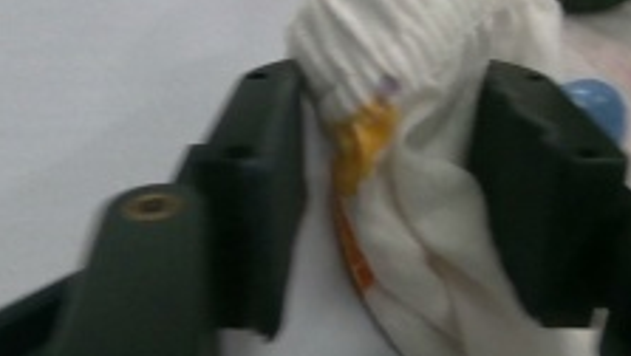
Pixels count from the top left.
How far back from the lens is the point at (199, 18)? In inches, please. 4 inches.
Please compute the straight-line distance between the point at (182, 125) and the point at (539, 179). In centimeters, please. Approximately 6 centimeters.
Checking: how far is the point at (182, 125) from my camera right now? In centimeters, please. Approximately 11 centimeters.
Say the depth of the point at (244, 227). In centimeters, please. It's 7 centimeters away.
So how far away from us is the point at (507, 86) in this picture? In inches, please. I'd say 3 inches.
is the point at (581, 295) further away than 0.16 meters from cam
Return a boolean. false
